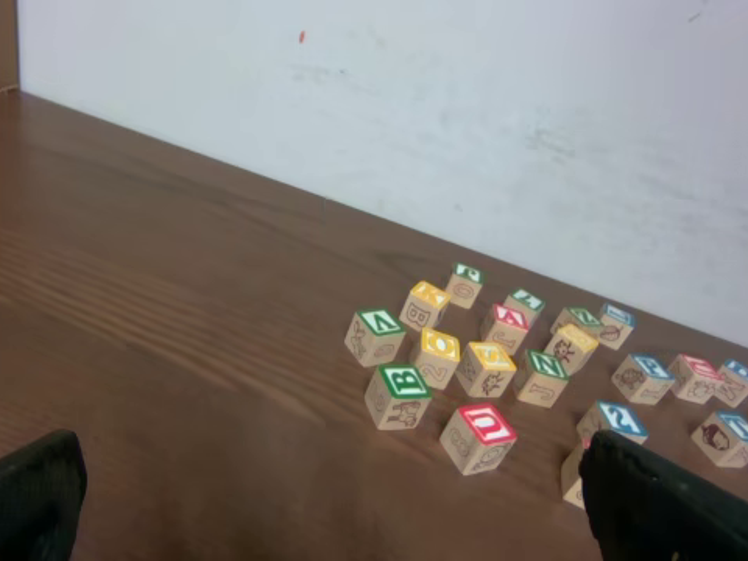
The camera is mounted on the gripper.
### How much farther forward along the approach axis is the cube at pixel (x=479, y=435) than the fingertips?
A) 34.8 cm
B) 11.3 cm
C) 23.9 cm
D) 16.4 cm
D) 16.4 cm

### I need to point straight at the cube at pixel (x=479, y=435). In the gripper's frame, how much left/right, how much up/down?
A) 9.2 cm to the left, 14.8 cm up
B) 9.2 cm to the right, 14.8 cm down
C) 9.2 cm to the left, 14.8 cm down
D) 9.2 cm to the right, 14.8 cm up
B) 9.2 cm to the right, 14.8 cm down

